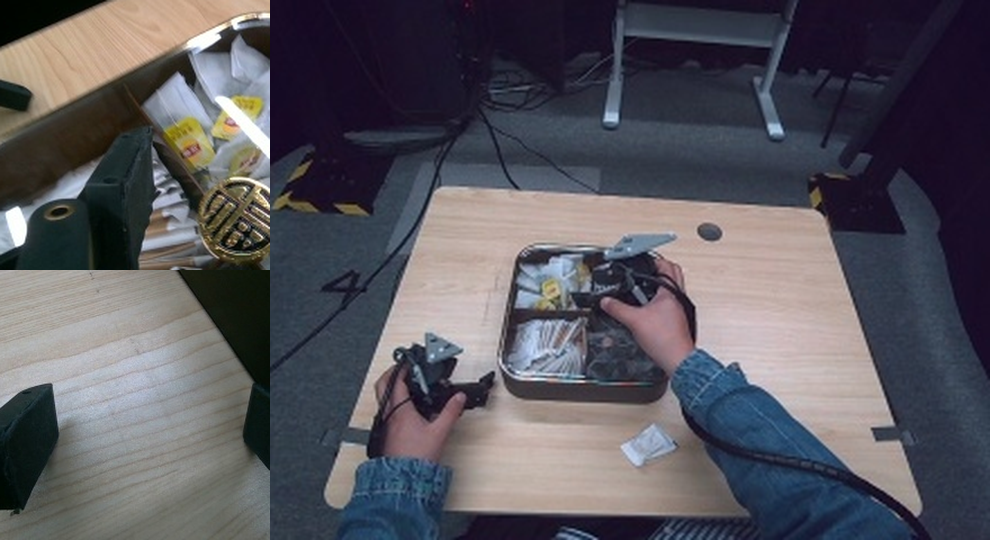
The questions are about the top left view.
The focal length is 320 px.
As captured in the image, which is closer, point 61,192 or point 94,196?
point 94,196

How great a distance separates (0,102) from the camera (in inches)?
11.65

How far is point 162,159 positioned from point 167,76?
2.31 inches

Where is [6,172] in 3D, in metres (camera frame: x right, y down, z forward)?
(-0.075, 0.023, 0.214)

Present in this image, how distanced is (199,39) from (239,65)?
0.033 m

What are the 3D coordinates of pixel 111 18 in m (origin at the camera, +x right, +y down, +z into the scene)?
(-0.024, -0.130, 0.368)

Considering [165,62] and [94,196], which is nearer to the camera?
[94,196]

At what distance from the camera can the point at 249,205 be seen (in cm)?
11.5

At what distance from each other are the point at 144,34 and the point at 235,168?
8.39 inches

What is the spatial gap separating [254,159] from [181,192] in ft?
0.143

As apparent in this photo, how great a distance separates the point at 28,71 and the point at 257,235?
29.3 centimetres

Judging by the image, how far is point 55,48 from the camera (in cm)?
35.8

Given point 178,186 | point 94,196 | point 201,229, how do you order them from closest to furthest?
point 94,196, point 201,229, point 178,186

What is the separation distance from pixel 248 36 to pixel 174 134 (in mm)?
94

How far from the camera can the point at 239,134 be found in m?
0.169

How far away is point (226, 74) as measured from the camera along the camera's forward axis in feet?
0.689

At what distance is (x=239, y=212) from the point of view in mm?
115

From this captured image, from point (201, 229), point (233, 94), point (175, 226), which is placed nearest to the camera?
point (201, 229)

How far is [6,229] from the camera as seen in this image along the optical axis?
198mm

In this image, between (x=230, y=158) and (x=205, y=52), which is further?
(x=205, y=52)

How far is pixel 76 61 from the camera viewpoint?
0.337m

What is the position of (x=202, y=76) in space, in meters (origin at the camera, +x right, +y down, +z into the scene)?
(0.045, -0.039, 0.209)

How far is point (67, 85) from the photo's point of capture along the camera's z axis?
1.045 ft
